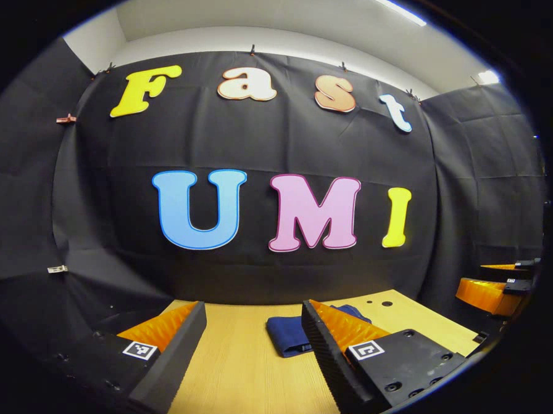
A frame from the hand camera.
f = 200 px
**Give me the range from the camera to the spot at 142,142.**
63.5 cm

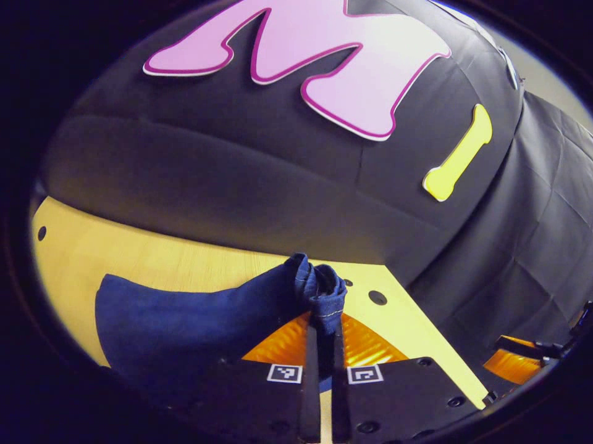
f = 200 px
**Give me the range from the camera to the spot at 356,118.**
21.8 cm

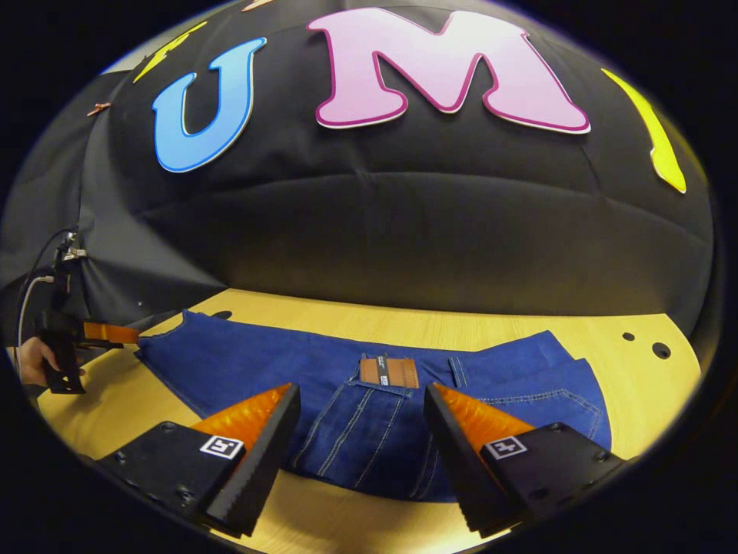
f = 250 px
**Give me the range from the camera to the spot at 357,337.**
36.1 cm

